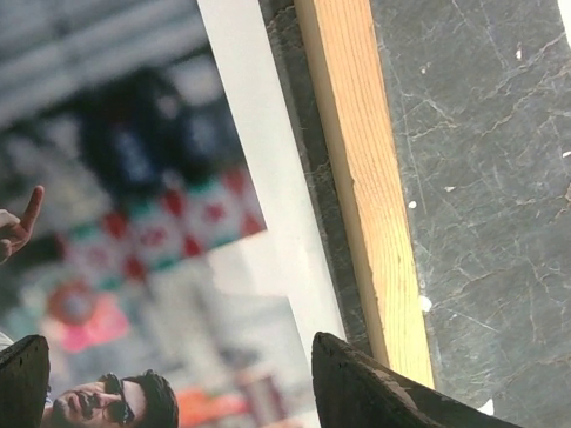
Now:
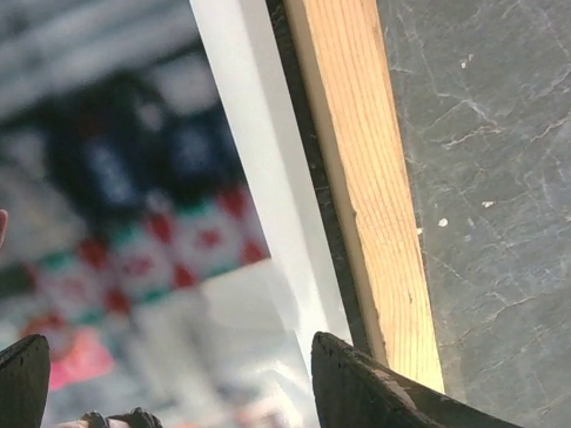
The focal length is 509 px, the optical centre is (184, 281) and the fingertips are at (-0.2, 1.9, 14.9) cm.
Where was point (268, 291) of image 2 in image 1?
[265, 261]
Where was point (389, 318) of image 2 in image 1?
[381, 276]
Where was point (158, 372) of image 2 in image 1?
[168, 335]
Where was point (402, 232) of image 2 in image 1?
[392, 199]
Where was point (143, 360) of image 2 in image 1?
[156, 324]
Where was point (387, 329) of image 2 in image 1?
[379, 286]
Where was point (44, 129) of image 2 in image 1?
[78, 116]
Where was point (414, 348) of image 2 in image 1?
[402, 304]
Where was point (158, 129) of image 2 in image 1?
[173, 118]
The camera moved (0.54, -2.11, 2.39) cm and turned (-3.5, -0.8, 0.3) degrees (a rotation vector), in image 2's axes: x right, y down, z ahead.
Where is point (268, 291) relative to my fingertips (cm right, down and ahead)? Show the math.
In image 1: (265, 261)
Lens distortion: small
With the camera's turn undone = (265, 261) rotated by (3.5, 0.8, -0.3) degrees = (272, 229)
Shift in y = 229 − 291 = -62 px
Pixels from centre = 229 − 281 = -52 px
Depth = (focal length × move down − pixels from centre × move ahead) / shift = (509 × (-2.11) − (-52) × 2.39) / (-62) = (-1073.99 − (-124.28)) / (-62) = -949.71 / (-62) = 15.3 cm
Right of the camera = (x − centre x) × depth / focal length = (268 − 184) × 15.3 / 509 = 2.5 cm
Down from the camera = (y − centre y) × depth / focal length = (291 − 281) × 15.3 / 509 = 0.3 cm
From the fingertips = (right, down, depth) − fingertips = (2.5, 0.3, 15.3) − (-0.2, 1.9, 14.9) = (2.7, -1.6, 0.4) cm
Would closing now pinch that exact spot? maybe
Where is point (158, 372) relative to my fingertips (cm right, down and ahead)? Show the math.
In image 1: (168, 335)
Lens distortion: small
With the camera's turn undone = (168, 335) rotated by (3.5, 0.8, -0.3) degrees = (175, 304)
Shift in y = 304 − 372 = -68 px
Pixels from centre = 304 − 281 = 23 px
Depth = (focal length × move down − pixels from centre × move ahead) / shift = (509 × (-2.11) − 23 × 2.39) / (-68) = (-1073.99 − 54.97) / (-68) = -1128.96 / (-68) = 16.6 cm
Right of the camera = (x − centre x) × depth / focal length = (158 − 184) × 16.6 / 509 = -0.8 cm
Down from the camera = (y − centre y) × depth / focal length = (372 − 281) × 16.6 / 509 = 3.0 cm
From the fingertips = (right, down, depth) − fingertips = (-0.8, 3.0, 16.6) − (-0.2, 1.9, 14.9) = (-0.6, 1.1, 1.7) cm
Would closing now pinch that exact spot? no
